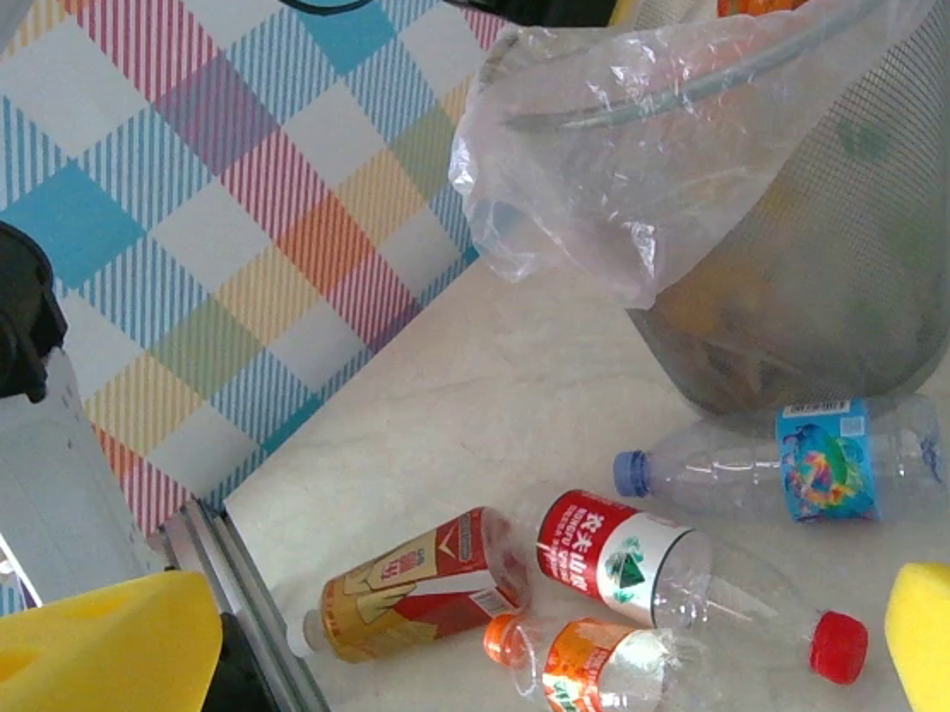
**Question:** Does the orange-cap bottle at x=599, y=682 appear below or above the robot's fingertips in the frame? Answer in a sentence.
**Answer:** In the frame, the orange-cap bottle at x=599, y=682 is below the robot's fingertips.

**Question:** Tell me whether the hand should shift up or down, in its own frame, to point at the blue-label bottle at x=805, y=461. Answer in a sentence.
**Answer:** In the gripper frame, pointing straight at the blue-label bottle at x=805, y=461 requires the gripper to move down.

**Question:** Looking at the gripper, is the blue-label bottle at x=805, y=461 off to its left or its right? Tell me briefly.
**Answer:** Right!

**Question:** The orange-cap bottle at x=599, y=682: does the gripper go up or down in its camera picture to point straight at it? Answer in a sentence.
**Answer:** Head down to aim at the orange-cap bottle at x=599, y=682.

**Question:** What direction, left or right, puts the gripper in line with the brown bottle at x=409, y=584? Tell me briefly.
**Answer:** Left, as far as I can tell.

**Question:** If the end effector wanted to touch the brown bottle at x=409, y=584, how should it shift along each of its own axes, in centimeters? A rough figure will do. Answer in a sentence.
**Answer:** In the end effector's own frame, reaching the brown bottle at x=409, y=584 takes a move of 9 cm left, 27 cm down and 26 cm forward.

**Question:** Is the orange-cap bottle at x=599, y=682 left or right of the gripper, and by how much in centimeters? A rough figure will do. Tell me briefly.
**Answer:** 3 cm right, more or less.

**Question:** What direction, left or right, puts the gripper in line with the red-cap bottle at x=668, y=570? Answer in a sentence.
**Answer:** I'd say right.

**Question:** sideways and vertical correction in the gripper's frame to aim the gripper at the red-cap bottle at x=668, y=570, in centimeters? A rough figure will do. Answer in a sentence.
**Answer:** To center the red-cap bottle at x=668, y=570 on the tool axis, the gripper moves 7 cm right and 20 cm down.

